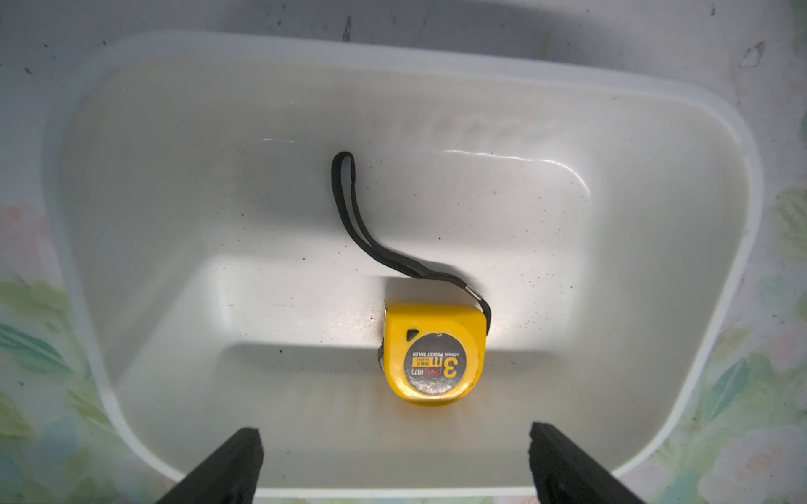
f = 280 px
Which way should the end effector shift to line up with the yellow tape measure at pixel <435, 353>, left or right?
right
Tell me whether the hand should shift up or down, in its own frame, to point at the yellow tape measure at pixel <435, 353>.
down
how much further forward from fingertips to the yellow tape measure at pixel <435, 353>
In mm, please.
58 mm
